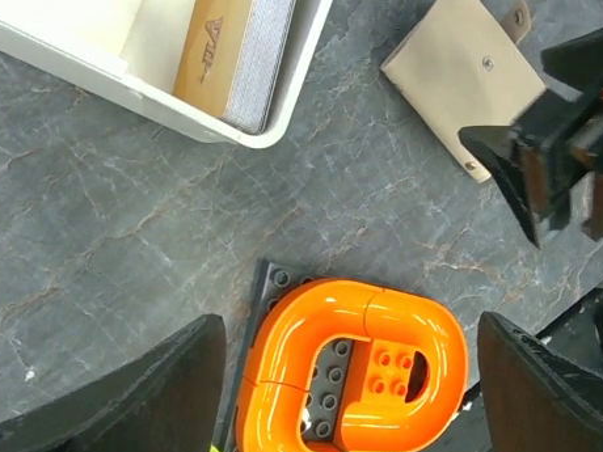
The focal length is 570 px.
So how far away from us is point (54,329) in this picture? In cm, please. I'd say 27.6 centimeters.
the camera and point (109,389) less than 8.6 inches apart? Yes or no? yes
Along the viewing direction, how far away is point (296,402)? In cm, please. About 30.1 centimeters from the camera.
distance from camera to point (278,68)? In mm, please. It's 262 millimeters away.
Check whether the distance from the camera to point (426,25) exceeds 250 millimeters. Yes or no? yes
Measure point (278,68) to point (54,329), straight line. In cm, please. It comes to 16.1 centimeters.
